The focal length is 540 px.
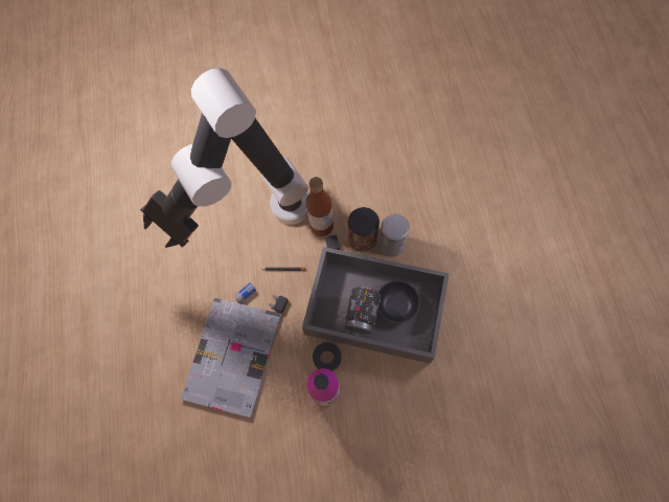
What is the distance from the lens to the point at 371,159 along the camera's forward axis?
1450 millimetres

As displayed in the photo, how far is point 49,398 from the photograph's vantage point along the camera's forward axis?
125.5 cm

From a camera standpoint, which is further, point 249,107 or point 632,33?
point 632,33

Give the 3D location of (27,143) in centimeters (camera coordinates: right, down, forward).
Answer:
(-85.0, -29.7, 150.4)

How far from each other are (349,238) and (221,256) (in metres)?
0.328

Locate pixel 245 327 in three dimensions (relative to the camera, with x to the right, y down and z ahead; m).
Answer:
(-0.212, 0.182, 1.286)

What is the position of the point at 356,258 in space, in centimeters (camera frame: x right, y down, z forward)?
(5.3, 1.8, 127.8)

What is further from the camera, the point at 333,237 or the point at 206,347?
the point at 333,237

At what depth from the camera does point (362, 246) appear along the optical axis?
1.319 metres

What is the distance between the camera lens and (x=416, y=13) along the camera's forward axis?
63.81 inches

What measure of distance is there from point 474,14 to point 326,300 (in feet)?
3.208

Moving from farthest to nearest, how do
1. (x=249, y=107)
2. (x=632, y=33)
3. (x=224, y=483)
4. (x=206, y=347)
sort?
(x=632, y=33), (x=206, y=347), (x=224, y=483), (x=249, y=107)

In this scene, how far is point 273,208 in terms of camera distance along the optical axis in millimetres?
1369

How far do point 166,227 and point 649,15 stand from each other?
59.02 inches

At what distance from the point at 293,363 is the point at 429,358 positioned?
0.314m

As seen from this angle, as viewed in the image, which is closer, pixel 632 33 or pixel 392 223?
pixel 392 223

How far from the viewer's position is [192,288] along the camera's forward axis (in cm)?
133.9

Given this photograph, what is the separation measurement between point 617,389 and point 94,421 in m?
1.184

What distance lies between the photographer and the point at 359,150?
1461mm

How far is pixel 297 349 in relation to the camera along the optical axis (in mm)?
1276

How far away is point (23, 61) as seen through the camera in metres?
1.607

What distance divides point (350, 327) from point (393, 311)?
0.132 m

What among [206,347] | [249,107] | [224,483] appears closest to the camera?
[249,107]
